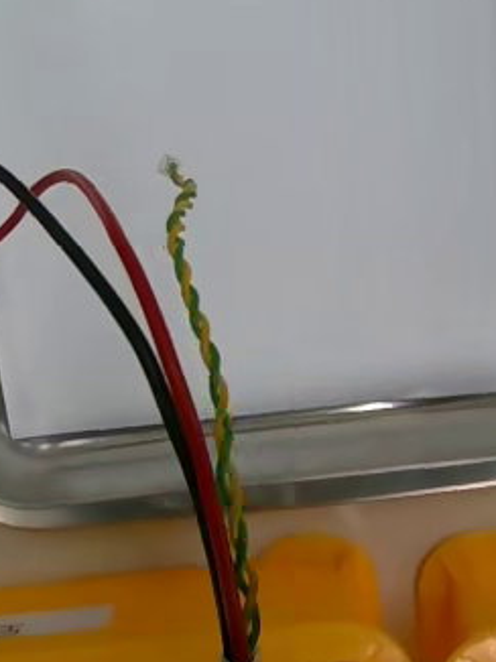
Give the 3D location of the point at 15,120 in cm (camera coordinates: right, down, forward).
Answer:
(-7.9, -7.1, 27.0)

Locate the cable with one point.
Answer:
(210, 358)

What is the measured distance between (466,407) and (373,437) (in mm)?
36

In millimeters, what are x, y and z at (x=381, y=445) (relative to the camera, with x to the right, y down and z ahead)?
(47, 41, 286)

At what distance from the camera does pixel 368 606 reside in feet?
0.91

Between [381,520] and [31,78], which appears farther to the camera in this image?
[381,520]

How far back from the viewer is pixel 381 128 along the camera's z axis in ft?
0.88

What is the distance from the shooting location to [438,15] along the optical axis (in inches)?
10.05

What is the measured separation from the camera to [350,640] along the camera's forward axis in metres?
0.26

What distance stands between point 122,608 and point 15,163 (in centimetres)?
16.4

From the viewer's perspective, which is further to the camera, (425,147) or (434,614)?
(434,614)

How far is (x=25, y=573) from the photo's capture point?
0.33m

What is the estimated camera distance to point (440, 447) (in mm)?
281

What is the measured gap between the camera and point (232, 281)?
11.22 inches

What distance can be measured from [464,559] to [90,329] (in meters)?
0.16

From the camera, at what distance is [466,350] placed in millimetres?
291

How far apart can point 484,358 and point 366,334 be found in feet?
0.14

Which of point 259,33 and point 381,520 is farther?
point 381,520
